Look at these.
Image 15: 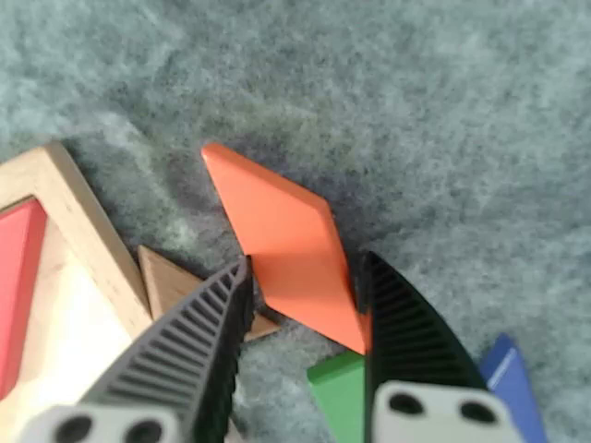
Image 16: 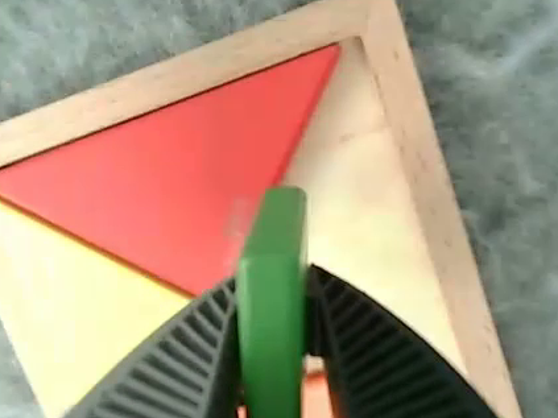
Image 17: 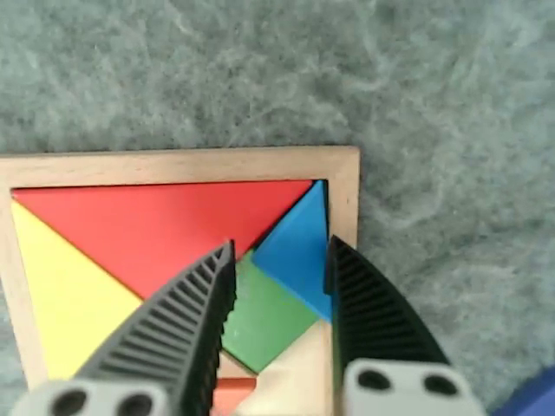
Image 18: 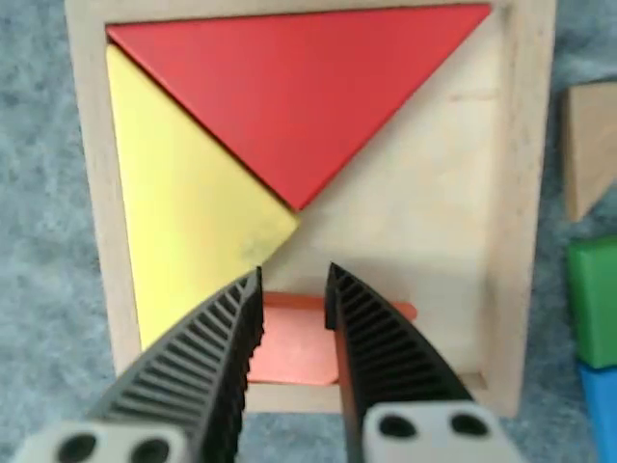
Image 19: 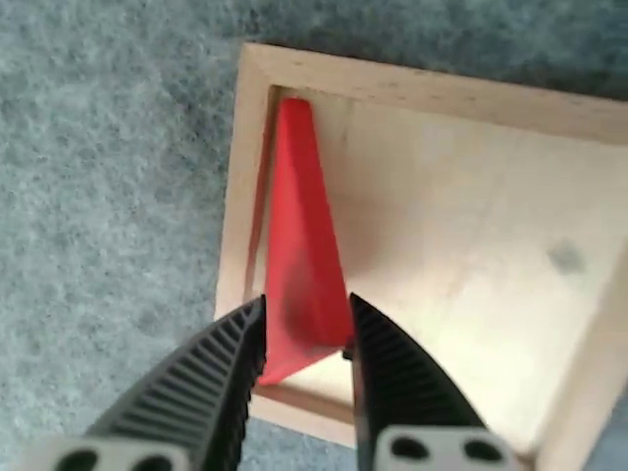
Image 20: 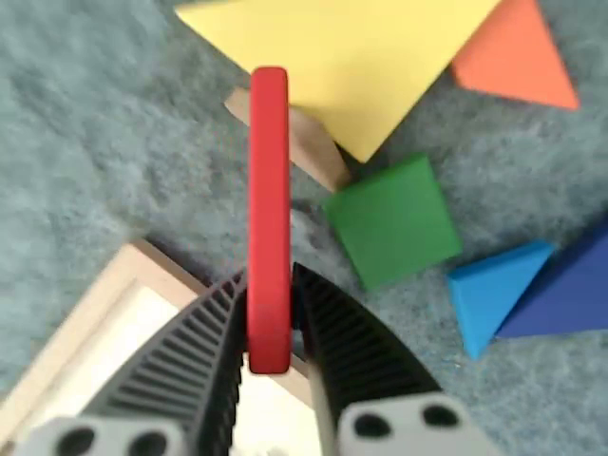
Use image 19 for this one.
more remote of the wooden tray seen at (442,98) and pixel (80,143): pixel (80,143)
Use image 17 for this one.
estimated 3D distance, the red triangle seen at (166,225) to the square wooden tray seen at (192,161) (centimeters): 2.3
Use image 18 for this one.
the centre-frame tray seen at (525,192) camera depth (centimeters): 11.7
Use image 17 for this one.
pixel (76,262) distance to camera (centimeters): 13.2
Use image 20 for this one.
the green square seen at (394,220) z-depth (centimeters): 13.7
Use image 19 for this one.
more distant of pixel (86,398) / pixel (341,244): pixel (86,398)
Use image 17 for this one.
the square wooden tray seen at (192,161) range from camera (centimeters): 12.3
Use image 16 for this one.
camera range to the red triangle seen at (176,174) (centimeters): 14.5
